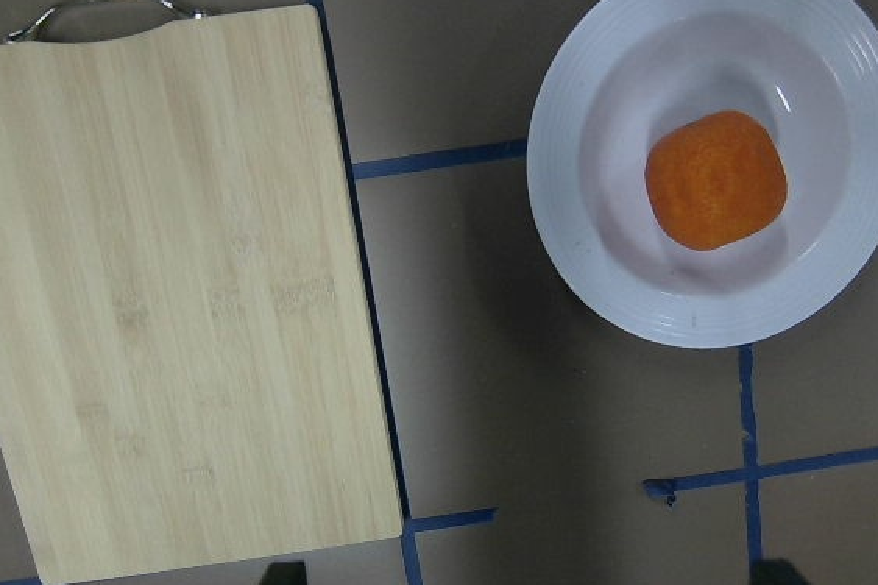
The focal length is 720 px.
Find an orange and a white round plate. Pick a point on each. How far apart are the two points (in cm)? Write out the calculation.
Orange: pixel (716, 183), depth ~ 38.7 cm
White round plate: pixel (713, 31), depth ~ 41.7 cm
Difference across the image ~ 9.3 cm
Depth difference = 41.7 - 38.7 = 3.0 cm
Total distance = sqrt(difference across the image**2 + depth difference**2) = sqrt(9.3**2 + 3.0**2) = 9.8 cm
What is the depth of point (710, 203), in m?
0.390
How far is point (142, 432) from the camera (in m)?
0.456
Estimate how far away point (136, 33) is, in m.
0.410
